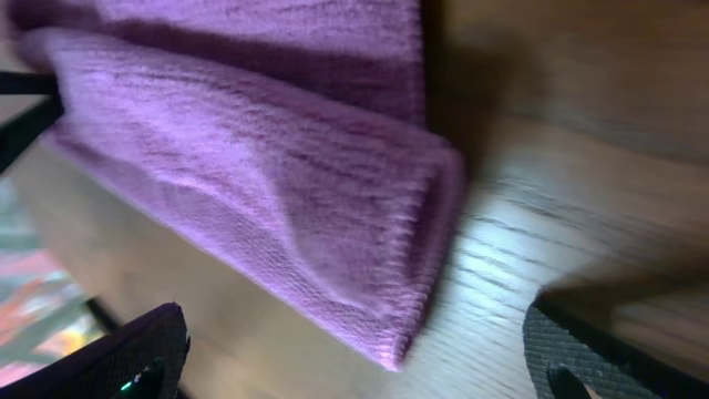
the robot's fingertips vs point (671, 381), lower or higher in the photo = higher
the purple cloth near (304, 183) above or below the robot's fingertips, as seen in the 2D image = above
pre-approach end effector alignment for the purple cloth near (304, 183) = 1.2 cm left, 3.5 cm up
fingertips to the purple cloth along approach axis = 1.7 cm
